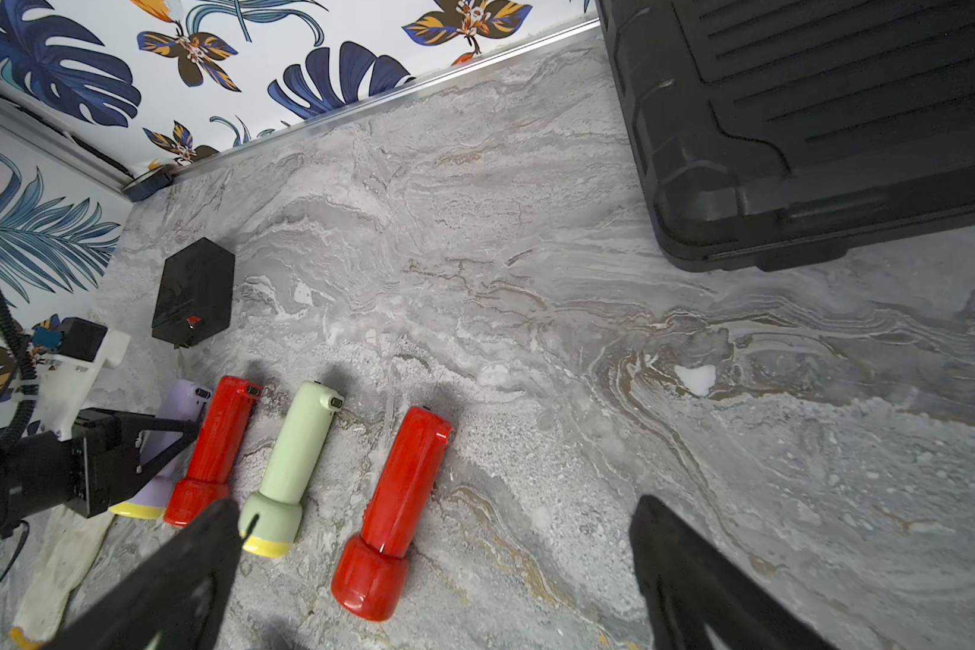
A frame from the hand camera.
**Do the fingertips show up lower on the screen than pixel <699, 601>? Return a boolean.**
False.

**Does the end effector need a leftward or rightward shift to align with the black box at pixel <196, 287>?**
Should be left.

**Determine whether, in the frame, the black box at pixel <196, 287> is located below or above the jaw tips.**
In the frame, the black box at pixel <196, 287> is above the jaw tips.

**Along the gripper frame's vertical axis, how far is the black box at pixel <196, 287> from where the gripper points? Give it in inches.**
The up/down offset of the black box at pixel <196, 287> from the tool axis, in the tool frame, is 4.1 in down.

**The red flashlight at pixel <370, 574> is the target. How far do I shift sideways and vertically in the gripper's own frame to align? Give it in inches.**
To line the gripper up with the red flashlight at pixel <370, 574> in its own frame, it should move 1.7 in to the left and 6.7 in down.

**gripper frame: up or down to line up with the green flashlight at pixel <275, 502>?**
In the end effector's frame, the vertical direction toward the green flashlight at pixel <275, 502> is down.

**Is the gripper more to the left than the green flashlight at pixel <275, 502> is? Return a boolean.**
false

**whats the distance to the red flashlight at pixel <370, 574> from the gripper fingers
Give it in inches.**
The fingertips are 7.7 in from the red flashlight at pixel <370, 574>.

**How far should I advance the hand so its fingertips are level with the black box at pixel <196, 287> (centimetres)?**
Still 33.3 cm.

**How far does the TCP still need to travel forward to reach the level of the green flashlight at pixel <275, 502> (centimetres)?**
About 14.5 cm along the axis.

